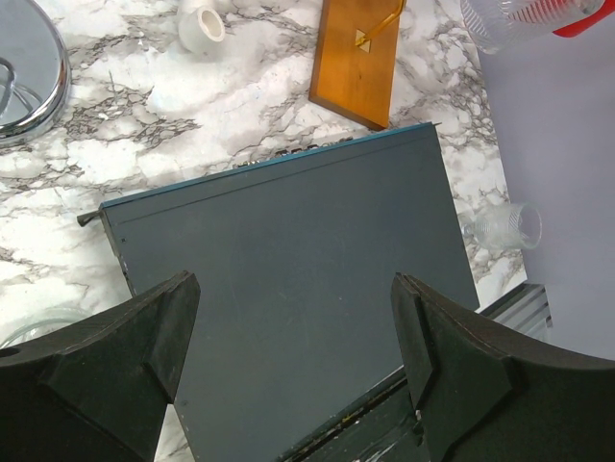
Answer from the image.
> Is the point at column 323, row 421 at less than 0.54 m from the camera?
yes
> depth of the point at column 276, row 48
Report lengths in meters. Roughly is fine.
0.46
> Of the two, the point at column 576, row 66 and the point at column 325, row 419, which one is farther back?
point at column 576, row 66
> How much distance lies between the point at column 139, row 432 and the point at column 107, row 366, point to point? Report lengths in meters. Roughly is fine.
0.03
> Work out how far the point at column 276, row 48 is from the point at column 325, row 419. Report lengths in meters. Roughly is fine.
0.44
